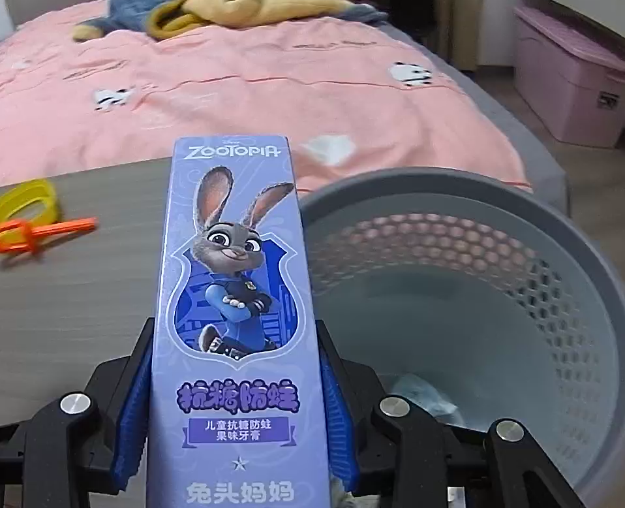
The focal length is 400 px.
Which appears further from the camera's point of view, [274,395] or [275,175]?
[275,175]

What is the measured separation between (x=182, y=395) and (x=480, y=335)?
321mm

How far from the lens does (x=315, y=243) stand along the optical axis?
11.24 inches

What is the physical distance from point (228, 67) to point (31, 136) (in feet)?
1.153

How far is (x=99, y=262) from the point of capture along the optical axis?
0.262 meters

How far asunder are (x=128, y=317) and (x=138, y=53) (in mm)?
821

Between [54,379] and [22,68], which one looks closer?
[54,379]

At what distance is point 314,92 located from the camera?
22.26 inches

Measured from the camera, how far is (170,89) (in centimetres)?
56.1

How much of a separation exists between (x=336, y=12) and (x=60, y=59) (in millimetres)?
812

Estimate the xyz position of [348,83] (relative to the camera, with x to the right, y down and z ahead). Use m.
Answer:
(0.067, -0.273, 0.612)

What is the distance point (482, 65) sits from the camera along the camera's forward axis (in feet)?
6.261

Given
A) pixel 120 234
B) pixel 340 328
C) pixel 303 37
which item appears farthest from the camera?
pixel 303 37

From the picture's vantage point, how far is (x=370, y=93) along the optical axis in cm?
59.1

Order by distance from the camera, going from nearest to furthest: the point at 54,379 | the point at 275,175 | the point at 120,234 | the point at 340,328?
1. the point at 275,175
2. the point at 54,379
3. the point at 120,234
4. the point at 340,328

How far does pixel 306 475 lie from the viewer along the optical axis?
82mm

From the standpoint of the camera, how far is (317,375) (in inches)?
3.84

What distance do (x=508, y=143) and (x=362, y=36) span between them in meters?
0.515

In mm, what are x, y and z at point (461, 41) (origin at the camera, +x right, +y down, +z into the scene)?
(828, -1066, 1782)

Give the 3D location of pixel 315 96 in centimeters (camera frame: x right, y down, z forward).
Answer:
(1.0, -22.9, 55.6)

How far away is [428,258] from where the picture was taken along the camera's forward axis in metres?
0.334

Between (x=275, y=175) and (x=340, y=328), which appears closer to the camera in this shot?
(x=275, y=175)

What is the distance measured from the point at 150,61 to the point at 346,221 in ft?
2.221
